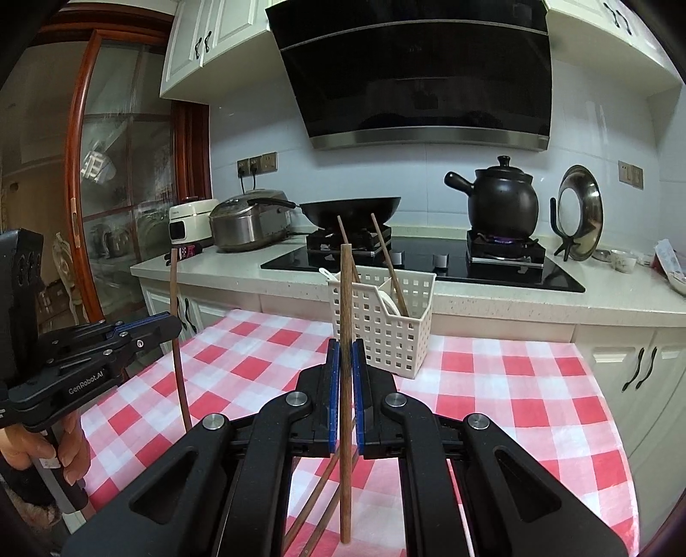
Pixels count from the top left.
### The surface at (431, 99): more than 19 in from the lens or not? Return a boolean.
True

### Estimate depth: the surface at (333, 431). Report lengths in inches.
About 2.7 in.

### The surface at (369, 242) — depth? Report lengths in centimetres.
The depth is 71.0 cm.

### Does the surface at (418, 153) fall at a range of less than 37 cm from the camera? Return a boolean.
False

